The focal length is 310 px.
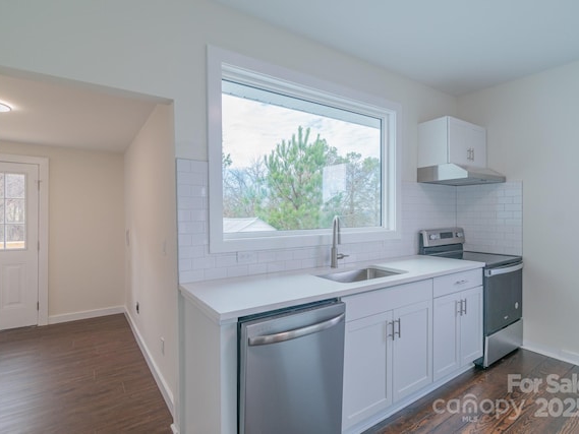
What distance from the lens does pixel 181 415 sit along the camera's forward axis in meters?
1.84

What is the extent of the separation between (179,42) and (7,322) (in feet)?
13.0

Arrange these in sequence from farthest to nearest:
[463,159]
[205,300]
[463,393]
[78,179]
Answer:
[78,179], [463,159], [463,393], [205,300]

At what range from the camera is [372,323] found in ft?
6.06

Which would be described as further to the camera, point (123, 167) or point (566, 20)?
point (123, 167)

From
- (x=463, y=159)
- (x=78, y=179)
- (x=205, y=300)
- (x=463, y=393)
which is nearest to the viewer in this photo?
(x=205, y=300)

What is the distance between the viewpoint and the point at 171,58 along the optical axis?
176 centimetres

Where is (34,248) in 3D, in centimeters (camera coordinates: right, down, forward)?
(-311, 38, 375)

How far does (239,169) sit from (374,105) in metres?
1.38

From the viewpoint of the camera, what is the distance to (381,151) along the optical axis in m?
2.98

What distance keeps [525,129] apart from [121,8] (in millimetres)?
3417

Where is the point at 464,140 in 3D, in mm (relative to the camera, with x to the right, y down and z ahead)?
(1698, -741, 3023)

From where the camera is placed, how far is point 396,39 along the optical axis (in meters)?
2.30

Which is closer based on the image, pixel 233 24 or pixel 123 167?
pixel 233 24

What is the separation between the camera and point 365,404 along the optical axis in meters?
1.83

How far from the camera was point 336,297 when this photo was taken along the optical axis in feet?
5.49

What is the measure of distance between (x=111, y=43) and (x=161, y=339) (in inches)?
77.2

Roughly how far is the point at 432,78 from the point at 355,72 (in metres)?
0.93

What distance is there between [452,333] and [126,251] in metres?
3.82

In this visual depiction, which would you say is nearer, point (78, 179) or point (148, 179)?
point (148, 179)

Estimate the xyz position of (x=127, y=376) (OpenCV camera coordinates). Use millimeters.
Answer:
(-1326, 1309, 2526)

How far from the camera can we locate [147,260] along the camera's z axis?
2.75 meters

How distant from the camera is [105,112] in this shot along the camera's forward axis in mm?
2575
